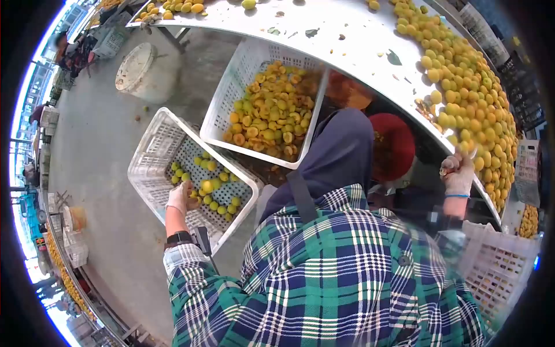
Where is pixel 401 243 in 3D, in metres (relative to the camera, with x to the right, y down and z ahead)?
(0.149, 0.090, 0.168)

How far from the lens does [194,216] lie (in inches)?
30.11

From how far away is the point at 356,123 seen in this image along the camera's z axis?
325 millimetres

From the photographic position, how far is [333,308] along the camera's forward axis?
0.406 ft

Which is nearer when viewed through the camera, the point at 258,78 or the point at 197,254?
the point at 197,254

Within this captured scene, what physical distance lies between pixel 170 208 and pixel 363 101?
854 mm

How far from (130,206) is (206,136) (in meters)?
0.810

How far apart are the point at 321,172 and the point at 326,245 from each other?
179mm

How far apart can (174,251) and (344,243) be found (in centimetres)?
31.3

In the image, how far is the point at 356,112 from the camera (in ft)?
1.121

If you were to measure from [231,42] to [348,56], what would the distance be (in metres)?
0.793

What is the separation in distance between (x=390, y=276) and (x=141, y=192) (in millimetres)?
827

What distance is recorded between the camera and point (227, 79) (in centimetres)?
57.9

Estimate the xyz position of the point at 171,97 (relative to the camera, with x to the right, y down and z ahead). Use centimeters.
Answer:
(-67.7, -45.1, 87.9)

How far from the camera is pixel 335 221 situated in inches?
8.57

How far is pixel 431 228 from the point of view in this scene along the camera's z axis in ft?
0.862

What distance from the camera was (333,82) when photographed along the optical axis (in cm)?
58.6

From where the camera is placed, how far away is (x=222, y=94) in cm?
58.2

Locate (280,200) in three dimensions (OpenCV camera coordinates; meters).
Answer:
(0.000, 0.064, 0.375)
